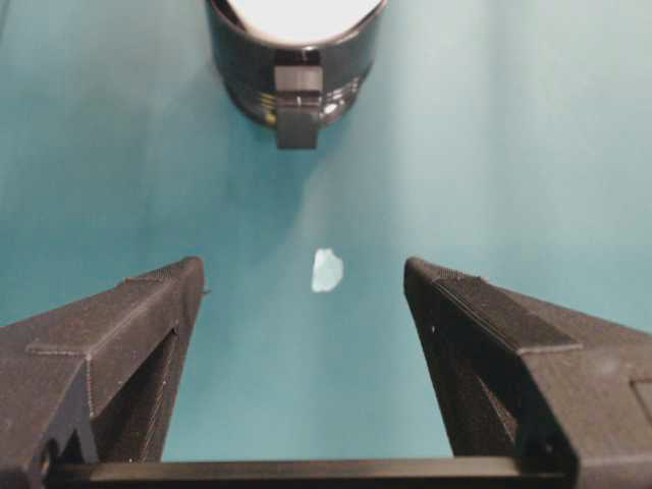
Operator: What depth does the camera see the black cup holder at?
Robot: 21.8 centimeters
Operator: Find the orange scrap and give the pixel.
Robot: I can't find the orange scrap in this picture.
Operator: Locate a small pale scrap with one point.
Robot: [328, 270]
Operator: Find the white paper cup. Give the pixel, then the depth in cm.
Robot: [301, 15], 21.7 centimeters
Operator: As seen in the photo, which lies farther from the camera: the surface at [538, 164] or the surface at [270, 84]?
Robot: the surface at [538, 164]
